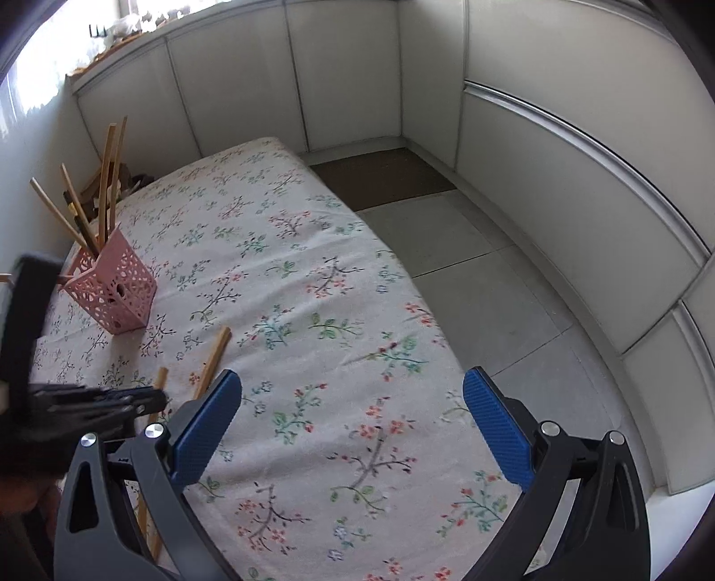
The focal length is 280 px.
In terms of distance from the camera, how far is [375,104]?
0.882 meters

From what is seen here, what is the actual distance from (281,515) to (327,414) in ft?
0.271

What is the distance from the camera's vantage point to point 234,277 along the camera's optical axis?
0.273m

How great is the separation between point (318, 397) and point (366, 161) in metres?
1.068

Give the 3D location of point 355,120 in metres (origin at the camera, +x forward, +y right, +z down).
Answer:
(0.914, 0.010, -0.681)

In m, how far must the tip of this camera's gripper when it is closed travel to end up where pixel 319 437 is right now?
0.076

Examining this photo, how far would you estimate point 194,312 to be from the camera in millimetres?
250

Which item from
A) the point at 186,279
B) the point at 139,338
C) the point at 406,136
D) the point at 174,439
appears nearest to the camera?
the point at 174,439

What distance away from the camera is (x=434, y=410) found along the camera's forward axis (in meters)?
0.173

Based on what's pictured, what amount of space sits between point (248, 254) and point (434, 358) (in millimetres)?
225

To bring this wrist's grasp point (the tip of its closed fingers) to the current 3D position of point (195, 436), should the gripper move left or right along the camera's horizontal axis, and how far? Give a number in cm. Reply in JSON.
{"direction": "left", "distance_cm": 5.1}

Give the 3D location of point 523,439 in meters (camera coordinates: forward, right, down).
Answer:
(0.063, 0.052, 0.043)

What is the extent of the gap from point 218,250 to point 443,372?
0.282 meters

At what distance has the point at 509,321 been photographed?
0.554 m

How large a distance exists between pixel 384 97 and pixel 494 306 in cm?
86.6

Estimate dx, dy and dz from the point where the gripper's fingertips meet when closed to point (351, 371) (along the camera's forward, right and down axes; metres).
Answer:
(0.070, -0.003, 0.019)

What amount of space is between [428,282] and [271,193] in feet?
1.384

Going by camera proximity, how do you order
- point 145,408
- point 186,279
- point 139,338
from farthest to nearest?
point 186,279
point 139,338
point 145,408

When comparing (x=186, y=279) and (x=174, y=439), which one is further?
(x=186, y=279)

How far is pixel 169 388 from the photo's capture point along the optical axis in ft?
0.652

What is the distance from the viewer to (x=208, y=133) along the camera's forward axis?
0.749 metres

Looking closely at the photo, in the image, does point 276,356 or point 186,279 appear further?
point 186,279

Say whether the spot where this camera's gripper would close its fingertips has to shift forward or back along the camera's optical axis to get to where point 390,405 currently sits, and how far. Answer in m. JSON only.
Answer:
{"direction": "forward", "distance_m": 0.050}

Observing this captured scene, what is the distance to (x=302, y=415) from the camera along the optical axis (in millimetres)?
181

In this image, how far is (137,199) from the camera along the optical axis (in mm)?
435

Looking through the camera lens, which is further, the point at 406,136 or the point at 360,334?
the point at 406,136

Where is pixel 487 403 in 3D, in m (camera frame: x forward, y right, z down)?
(0.088, 0.050, 0.040)
